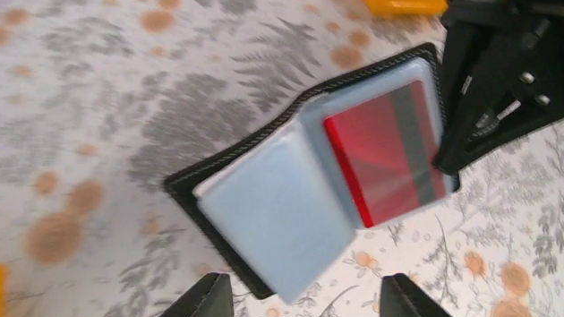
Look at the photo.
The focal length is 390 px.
Is a right pan the correct fix for the red credit card near (381,133) being off-centre?

yes

Suppose a toy car drives from the red credit card near (381,133) straight to the photo's left side. Does it have to cross the middle of the photo?

yes

